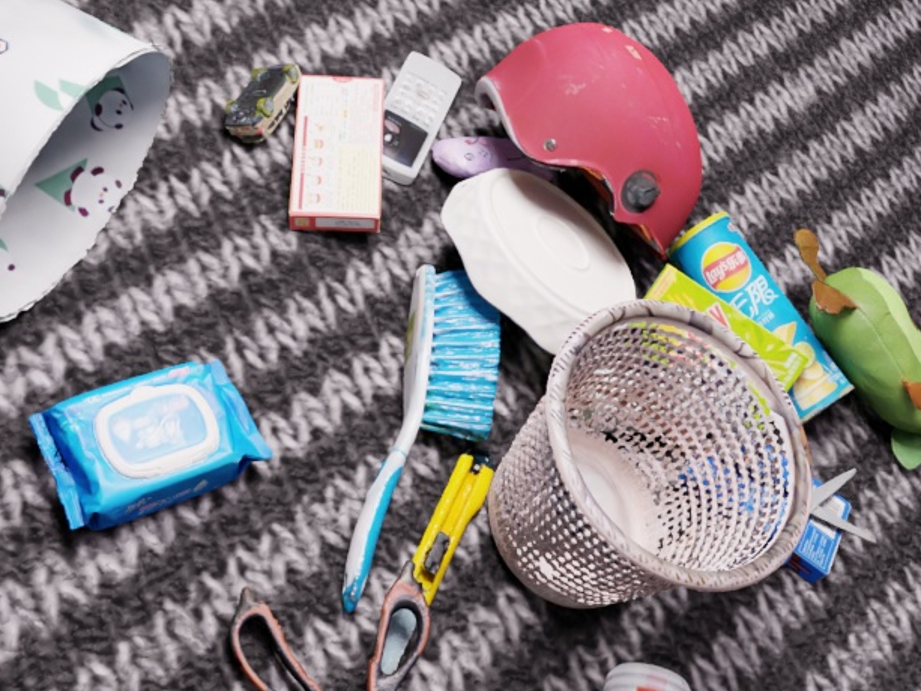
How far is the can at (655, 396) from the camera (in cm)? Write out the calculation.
Opposite edges: (564, 407), (770, 408)
Physical size across the view ~ 18.0 cm
Size in pixels = sqrt((770 - 564)**2 + (408 - 407)**2) = 206 px
Focal length ~ 1380 px
Depth = focal length * physical size / size in pixels = 1380 * 18.0 / 206 = 120.6 cm
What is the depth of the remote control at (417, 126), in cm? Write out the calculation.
Opposite edges: (439, 60), (385, 177)
Physical size across the view ~ 12.0 cm
Size in pixels = sqrt((439 - 385)**2 + (177 - 60)**2) = 129 px
Depth = focal length * physical size / size in pixels = 1380 * 12.0 / 129 = 128.4 cm
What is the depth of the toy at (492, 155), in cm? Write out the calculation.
Opposite edges: (437, 167), (545, 167)
Physical size across the view ~ 10.2 cm
Size in pixels = 545 - 437 = 108 px
Depth = focal length * physical size / size in pixels = 1380 * 10.2 / 108 = 130.3 cm
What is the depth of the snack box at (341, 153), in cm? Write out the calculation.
Opposite edges: (341, 76), (334, 232)
Physical size across the view ~ 13.7 cm
Size in pixels = sqrt((341 - 334)**2 + (232 - 76)**2) = 156 px
Depth = focal length * physical size / size in pixels = 1380 * 13.7 / 156 = 121.2 cm
